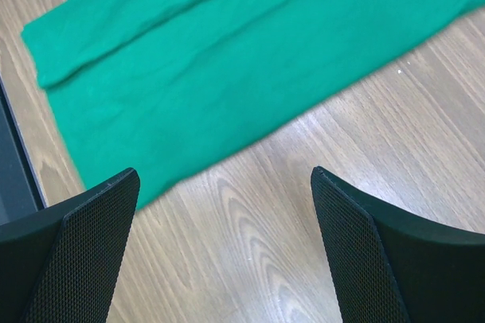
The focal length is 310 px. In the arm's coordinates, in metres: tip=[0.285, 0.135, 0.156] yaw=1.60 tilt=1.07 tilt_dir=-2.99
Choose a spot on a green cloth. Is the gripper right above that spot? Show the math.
Green cloth: pixel (211, 40)
Where the gripper would land: (264, 182)
Gap right in the picture ≈ -0.049 m
Gap up in the picture ≈ 0.143 m
Picture right, in the arm's axes = (cos(yaw), sin(yaw)) = (cos(1.60), sin(1.60)) = (-0.029, 1.000)
Picture up, in the arm's axes = (-sin(yaw), cos(yaw)) = (-1.000, -0.029)
Move = gap right × picture right + gap up × picture up = -0.049 × (-0.029, 1.000) + 0.143 × (-1.000, -0.029) = (-0.142, -0.053) m
Goal = tip + move = (0.285, 0.135) + (-0.142, -0.053) = (0.143, 0.082) m
Distance to move = √((-0.142)² + (-0.053)²) = 0.152 m
Lined up (within 0.02 m)? 0.152 ≥ 0.02, so no
